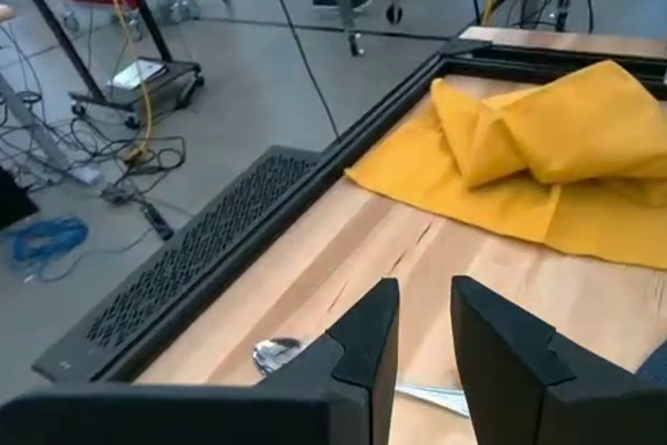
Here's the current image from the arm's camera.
Relative to the jaws and in their own frame, the spoon is 9 centimeters to the left, 14 centimeters down and 17 centimeters forward.
Counting only the direction the gripper points, the cloth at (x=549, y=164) is ahead of the jaw tips by 30 centimeters.
The lateral move that lines the hand up with the cloth is 14 centimeters to the right.
